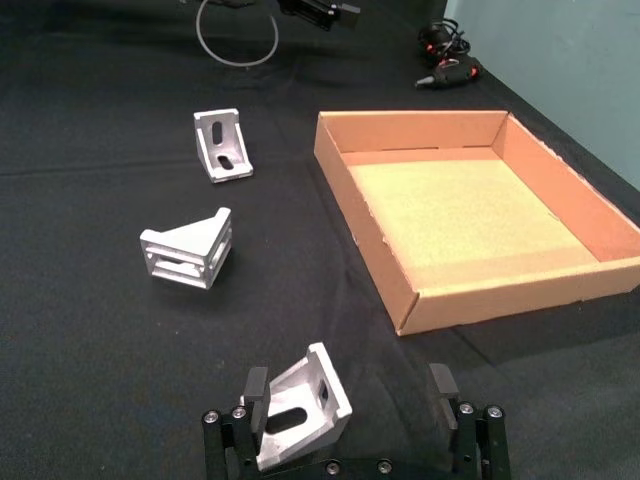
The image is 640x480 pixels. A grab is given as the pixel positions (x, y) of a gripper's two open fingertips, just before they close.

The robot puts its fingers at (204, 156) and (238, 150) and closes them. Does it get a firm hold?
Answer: No

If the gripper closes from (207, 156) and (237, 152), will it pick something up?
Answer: No

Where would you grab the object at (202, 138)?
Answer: [[189, 161], [255, 148]]

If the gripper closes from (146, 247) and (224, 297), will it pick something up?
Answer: Yes

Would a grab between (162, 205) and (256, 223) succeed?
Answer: No

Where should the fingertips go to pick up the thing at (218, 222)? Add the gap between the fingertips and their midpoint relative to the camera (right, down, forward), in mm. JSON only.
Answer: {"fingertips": [[128, 263], [249, 247]], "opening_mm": 75, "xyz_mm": [-82, 9, 252]}

